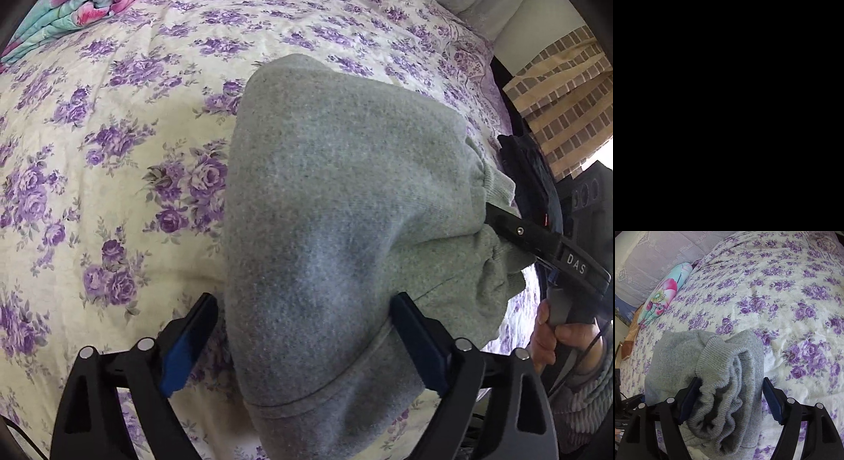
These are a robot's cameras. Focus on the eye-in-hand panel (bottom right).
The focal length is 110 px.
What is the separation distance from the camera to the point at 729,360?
90mm

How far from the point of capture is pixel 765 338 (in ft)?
0.555

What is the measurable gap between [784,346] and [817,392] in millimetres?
84

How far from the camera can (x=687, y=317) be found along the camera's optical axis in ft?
1.088

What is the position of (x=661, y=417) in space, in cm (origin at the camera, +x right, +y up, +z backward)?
(-4.4, -4.5, -4.8)

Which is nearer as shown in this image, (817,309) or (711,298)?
(817,309)

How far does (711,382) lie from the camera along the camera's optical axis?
88 millimetres

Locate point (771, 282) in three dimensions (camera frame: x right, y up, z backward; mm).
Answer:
(108, 169, -235)

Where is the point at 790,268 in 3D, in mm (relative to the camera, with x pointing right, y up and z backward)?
(186, 243, -233)

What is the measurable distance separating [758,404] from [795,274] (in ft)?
1.058

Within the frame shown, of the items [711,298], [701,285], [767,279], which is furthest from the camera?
[701,285]

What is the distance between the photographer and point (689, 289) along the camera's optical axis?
0.487m

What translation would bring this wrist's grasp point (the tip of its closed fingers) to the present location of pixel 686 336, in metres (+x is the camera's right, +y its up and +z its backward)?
(-0.060, 0.055, -0.006)

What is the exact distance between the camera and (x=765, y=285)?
23.8cm

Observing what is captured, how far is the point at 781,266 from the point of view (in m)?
0.256

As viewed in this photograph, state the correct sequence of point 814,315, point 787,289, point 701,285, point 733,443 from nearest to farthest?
point 733,443 < point 814,315 < point 787,289 < point 701,285

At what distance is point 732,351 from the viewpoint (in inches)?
3.69

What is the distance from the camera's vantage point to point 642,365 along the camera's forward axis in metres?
0.345

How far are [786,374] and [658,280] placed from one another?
1.092m

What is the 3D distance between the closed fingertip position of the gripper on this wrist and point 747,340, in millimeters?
52

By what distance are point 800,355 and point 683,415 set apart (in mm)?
155

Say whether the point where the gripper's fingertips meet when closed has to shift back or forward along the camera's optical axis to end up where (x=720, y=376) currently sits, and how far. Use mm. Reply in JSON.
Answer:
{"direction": "back", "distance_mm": 40}

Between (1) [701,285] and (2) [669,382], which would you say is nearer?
(2) [669,382]

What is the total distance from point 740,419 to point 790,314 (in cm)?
18.3

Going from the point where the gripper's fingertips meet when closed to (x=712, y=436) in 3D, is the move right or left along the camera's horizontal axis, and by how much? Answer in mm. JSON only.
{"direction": "left", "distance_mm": 18}

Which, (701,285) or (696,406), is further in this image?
(701,285)

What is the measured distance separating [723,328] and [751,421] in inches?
7.05
